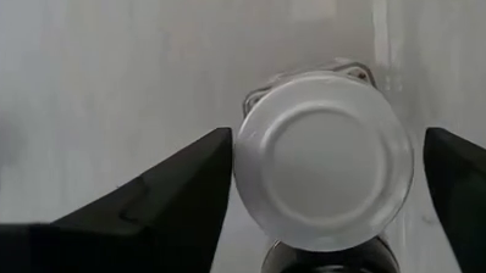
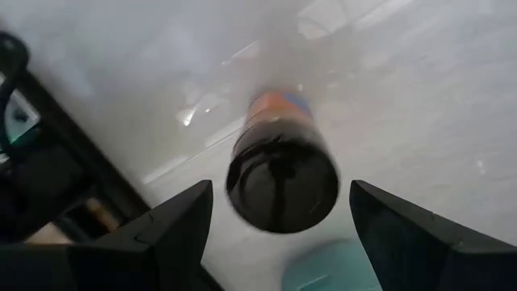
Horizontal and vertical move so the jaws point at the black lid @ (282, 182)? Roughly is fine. Move 0cm left and 1cm up.
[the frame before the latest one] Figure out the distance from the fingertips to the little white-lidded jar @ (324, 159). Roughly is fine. Something like 1cm.
